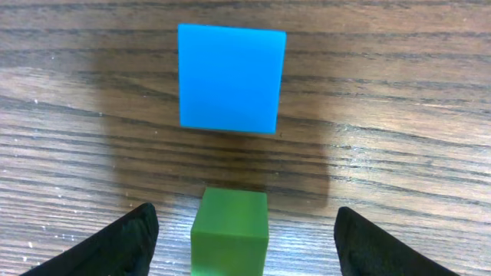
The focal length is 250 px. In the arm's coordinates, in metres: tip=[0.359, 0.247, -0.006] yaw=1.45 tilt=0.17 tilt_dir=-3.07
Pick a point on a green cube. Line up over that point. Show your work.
Green cube: at (229, 231)
Where the gripper would land: (245, 217)
Gap right in the image: about -0.005 m
Gap up in the image: about 0.006 m (measured in the arm's xy plane; from this camera angle, the point appears below the landing spot)
Image right, in the arm's axes = (cos(yaw), sin(yaw)) = (cos(1.45), sin(1.45)) = (0.121, 0.993)
Image up, in the arm's axes = (-sin(yaw), cos(yaw)) = (-0.993, 0.121)
Move = gap right * image right + gap up * image up = -0.005 * (0.121, 0.993) + 0.006 * (-0.993, 0.121) = (-0.007, -0.004) m
Goal = tip + move = (0.359, 0.247) + (-0.007, -0.004) = (0.352, 0.243) m
Distance to move = sqrt((-0.007)^2 + (-0.004)^2) = 0.008 m
Already lined up (within 0.02 m)? 0.008 < 0.02, so yes
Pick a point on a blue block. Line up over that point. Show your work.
Blue block: at (231, 57)
Where the gripper would land: (245, 217)
Gap right in the image: about -0.004 m
Gap up in the image: about 0.061 m
Image right, in the arm's axes = (cos(yaw), sin(yaw)) = (cos(1.45), sin(1.45)) = (0.121, 0.993)
Image up, in the arm's axes = (-sin(yaw), cos(yaw)) = (-0.993, 0.121)
Move = gap right * image right + gap up * image up = -0.004 * (0.121, 0.993) + 0.061 * (-0.993, 0.121) = (-0.061, 0.003) m
Goal = tip + move = (0.359, 0.247) + (-0.061, 0.003) = (0.298, 0.250) m
Distance to move = sqrt((-0.061)^2 + 0.003^2) = 0.061 m
Already lined up (within 0.02 m)? 0.061 >= 0.02, so no
